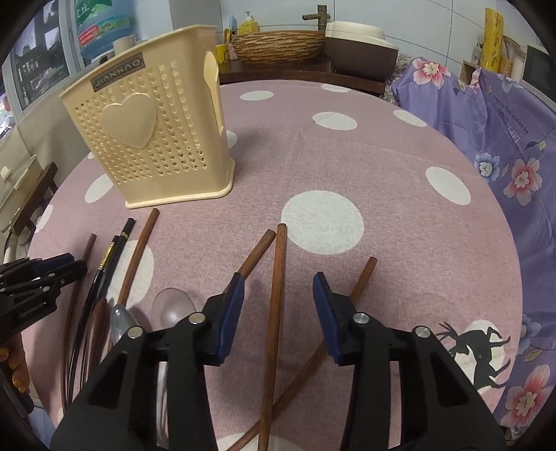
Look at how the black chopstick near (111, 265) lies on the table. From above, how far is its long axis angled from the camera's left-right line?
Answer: 82°.
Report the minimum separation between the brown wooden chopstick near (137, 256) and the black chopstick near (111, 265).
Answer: 20 mm.
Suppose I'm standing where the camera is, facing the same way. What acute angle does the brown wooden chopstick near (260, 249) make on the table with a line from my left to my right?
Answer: 60°.
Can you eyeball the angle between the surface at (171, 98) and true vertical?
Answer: 2°.
